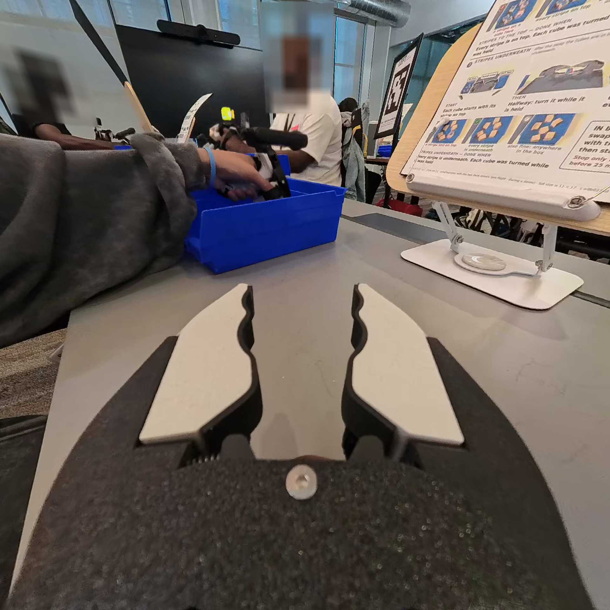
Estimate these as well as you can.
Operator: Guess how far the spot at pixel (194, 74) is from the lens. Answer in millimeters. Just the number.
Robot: 3089
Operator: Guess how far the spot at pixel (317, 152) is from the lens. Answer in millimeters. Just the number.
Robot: 1200
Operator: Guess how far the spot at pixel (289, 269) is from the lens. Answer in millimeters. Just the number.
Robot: 427
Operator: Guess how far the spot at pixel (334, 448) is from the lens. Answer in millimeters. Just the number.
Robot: 181
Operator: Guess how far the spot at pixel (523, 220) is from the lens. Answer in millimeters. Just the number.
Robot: 1913
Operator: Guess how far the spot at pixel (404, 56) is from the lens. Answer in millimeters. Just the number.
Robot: 1046
